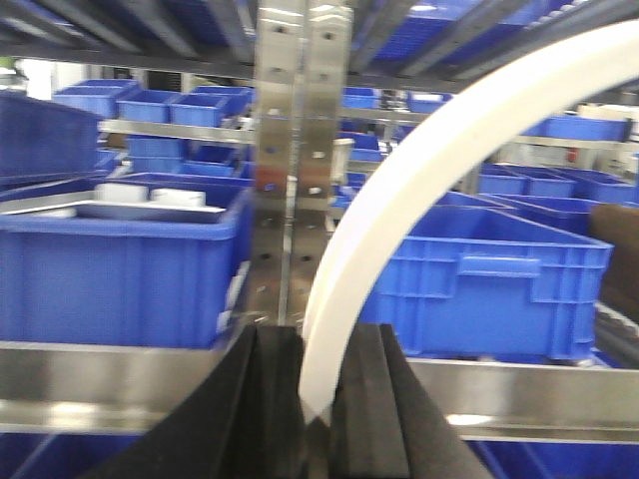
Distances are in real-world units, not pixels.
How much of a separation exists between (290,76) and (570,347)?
1.741ft

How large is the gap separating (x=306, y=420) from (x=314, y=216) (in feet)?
1.91

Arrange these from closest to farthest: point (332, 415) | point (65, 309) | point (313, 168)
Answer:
point (332, 415) < point (65, 309) < point (313, 168)

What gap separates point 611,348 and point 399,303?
1.297ft

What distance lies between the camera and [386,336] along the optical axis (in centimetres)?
10.8

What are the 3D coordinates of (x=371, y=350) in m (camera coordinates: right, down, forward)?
(0.013, 0.027, 0.101)

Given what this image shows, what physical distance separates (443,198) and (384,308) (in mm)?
530

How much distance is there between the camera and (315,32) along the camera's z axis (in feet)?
2.03

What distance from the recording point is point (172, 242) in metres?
0.58

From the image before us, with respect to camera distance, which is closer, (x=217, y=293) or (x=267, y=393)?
(x=267, y=393)

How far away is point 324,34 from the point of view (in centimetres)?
61.6

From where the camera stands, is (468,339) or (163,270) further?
(468,339)

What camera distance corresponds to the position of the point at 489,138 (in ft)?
0.29

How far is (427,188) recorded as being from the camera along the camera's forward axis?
0.297 ft

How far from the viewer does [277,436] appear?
0.09 m

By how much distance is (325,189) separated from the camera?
66.6 centimetres

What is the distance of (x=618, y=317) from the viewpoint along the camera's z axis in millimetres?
881

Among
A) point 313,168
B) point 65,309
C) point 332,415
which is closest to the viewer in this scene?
point 332,415

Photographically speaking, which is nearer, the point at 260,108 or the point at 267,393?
the point at 267,393

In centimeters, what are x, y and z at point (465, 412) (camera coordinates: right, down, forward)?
(19.3, 23.6, 61.2)

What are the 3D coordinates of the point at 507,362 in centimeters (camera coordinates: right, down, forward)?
(25.6, 18.3, 64.1)

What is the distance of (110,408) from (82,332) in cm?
9.6

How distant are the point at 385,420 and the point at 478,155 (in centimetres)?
4.8
